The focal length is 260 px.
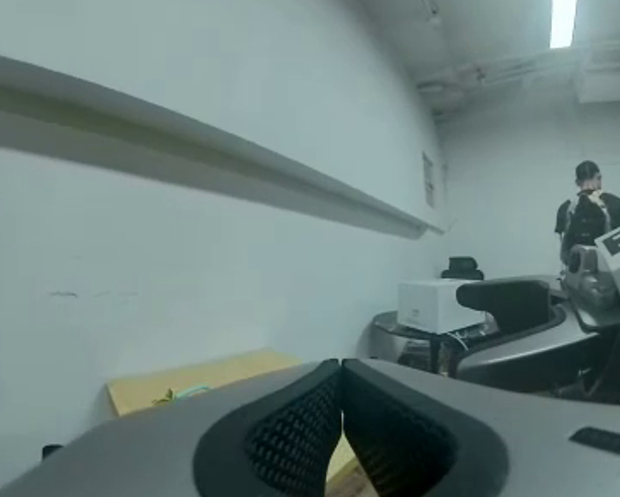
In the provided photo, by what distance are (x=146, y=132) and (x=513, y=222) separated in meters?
3.340

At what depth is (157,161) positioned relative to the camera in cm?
73.8

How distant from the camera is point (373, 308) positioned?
1.709m

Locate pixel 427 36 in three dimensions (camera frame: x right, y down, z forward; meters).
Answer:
(1.049, -1.958, 1.803)

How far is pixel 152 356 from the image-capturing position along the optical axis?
2.315 ft

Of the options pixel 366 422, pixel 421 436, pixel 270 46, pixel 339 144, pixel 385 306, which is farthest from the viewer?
pixel 385 306

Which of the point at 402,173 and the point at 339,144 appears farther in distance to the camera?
the point at 402,173

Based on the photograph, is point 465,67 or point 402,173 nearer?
point 402,173

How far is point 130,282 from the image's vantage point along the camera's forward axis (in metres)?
0.677

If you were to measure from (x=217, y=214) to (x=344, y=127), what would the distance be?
0.800 meters

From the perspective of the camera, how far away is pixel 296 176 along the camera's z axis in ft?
3.789

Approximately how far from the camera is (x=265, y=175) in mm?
1069

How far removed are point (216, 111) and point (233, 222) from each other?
0.397 meters

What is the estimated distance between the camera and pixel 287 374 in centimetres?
9.8

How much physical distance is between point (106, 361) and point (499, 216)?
11.373 feet

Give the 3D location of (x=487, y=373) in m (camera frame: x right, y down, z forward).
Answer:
(0.092, 0.067, 0.110)

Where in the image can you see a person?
(586, 210)

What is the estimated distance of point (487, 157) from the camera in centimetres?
260.8
